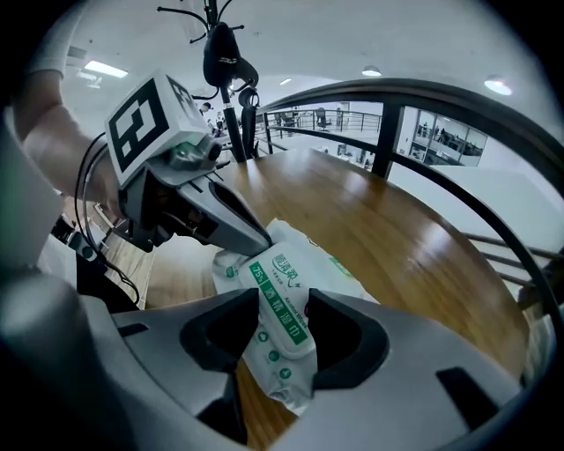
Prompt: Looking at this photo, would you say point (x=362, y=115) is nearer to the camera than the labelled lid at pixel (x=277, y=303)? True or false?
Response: false

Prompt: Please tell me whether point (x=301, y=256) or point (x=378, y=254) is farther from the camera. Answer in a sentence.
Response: Point (x=378, y=254) is the more distant one.

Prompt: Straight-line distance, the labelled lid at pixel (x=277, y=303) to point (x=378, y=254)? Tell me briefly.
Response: Close to 159 mm.

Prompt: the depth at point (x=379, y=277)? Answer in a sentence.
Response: It's roughly 143 mm from the lens.

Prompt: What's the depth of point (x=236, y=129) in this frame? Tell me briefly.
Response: About 478 mm.

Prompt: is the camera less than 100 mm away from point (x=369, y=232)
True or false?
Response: false

